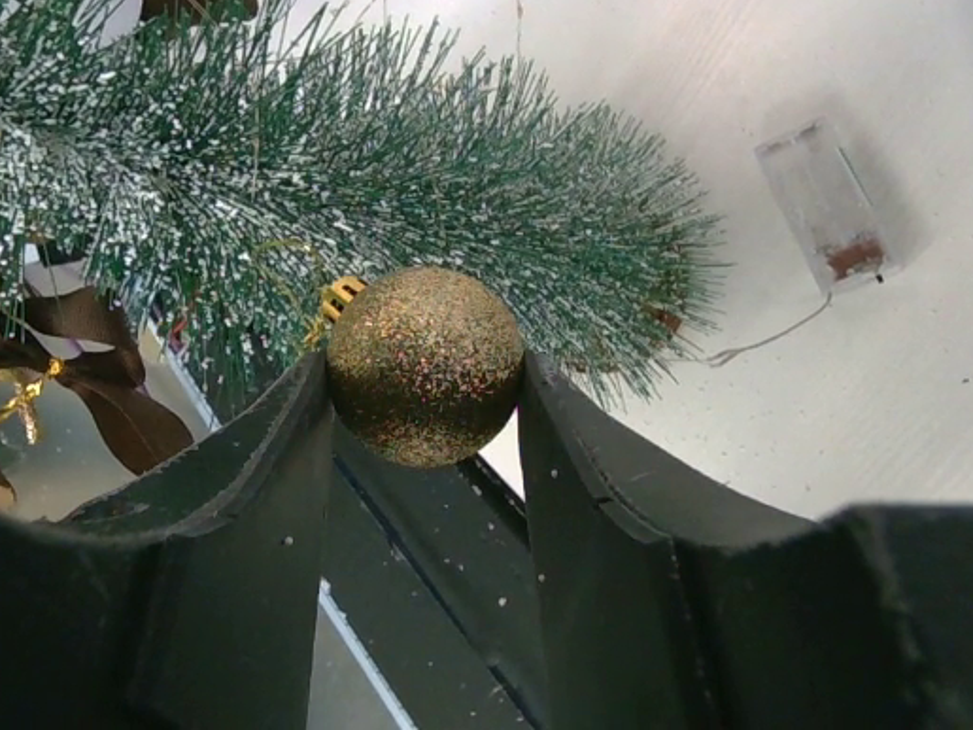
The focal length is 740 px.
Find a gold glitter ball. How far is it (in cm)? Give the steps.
Location: (427, 352)
Endpoints: (357, 434), (495, 295)
Apparent span = √((495 − 357)² + (434 − 295)²) = 196 px
Physical span ≈ 3.6 cm
Distance = focal length × physical span ÷ apparent span = 740 × 3.6 ÷ 196 = 13.6 cm
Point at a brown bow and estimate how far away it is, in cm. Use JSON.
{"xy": [142, 432], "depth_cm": 21.9}
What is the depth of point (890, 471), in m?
0.306
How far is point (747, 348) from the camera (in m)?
0.347
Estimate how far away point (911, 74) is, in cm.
33.2
